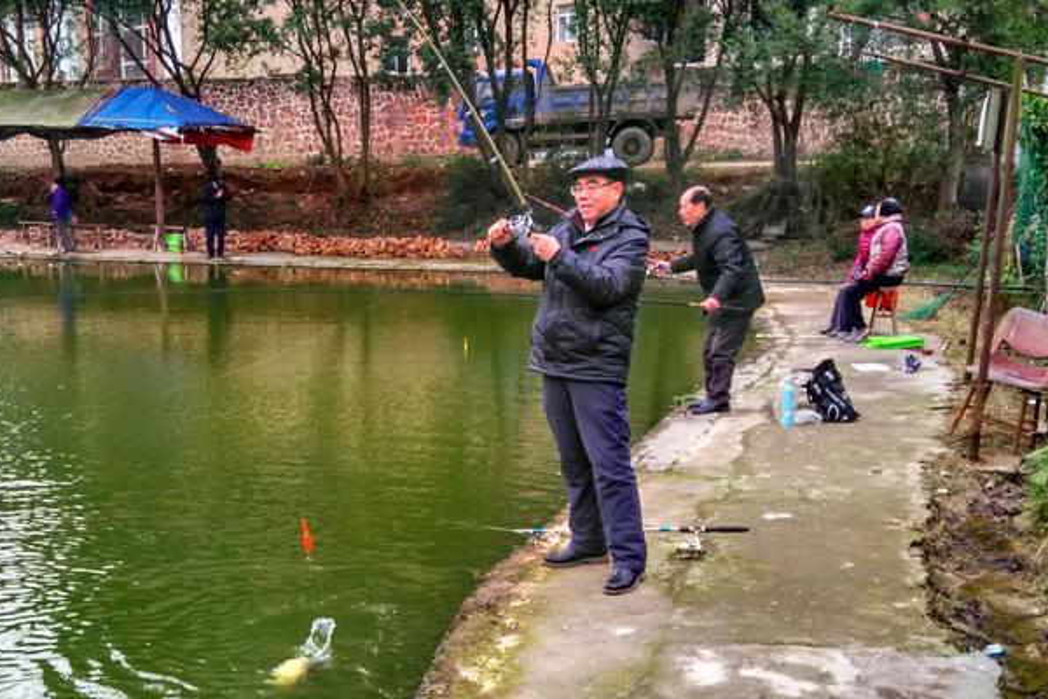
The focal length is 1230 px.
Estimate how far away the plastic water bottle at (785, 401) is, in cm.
756.2
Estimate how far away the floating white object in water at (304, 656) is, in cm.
459.0
